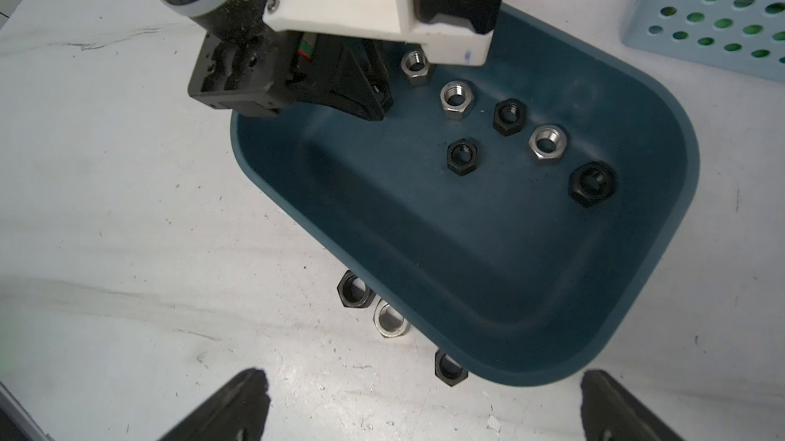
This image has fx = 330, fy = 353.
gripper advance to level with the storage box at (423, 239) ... 13.3 centimetres
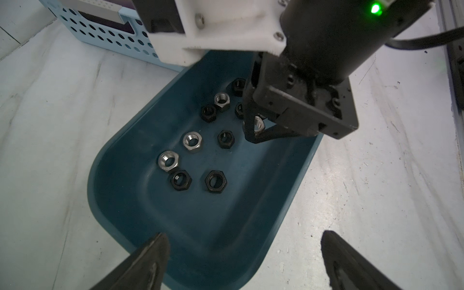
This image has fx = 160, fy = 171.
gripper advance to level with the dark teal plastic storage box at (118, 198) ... 5.1 centimetres
